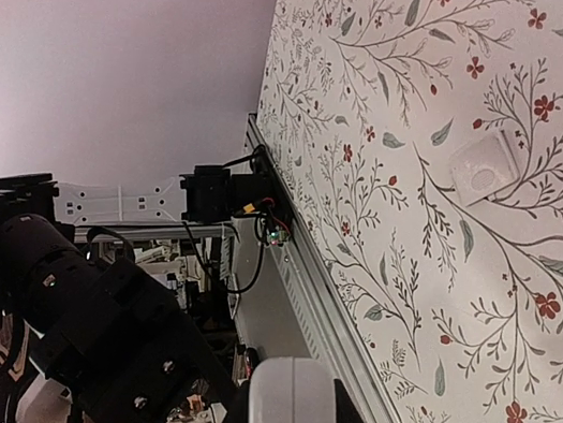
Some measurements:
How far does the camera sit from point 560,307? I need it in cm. Approx. 14.6 cm
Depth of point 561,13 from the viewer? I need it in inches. Approx. 5.1 in
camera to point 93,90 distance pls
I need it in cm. Approx. 61.3 cm
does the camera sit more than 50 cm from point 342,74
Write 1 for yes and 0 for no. 0
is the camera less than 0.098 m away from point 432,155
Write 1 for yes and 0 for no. 0
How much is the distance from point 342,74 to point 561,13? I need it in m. Approx. 0.249 m
